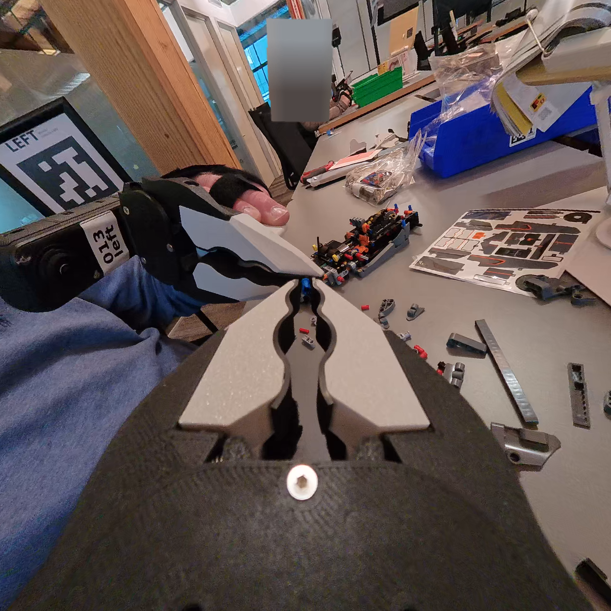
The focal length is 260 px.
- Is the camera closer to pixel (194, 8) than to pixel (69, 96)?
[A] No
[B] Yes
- A
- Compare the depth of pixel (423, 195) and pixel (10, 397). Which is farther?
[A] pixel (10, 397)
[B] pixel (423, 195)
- B
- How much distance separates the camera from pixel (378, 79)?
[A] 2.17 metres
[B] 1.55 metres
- B
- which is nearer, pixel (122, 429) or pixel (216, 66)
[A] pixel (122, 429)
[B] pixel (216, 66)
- A
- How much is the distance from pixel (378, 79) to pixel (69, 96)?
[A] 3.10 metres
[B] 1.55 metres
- A
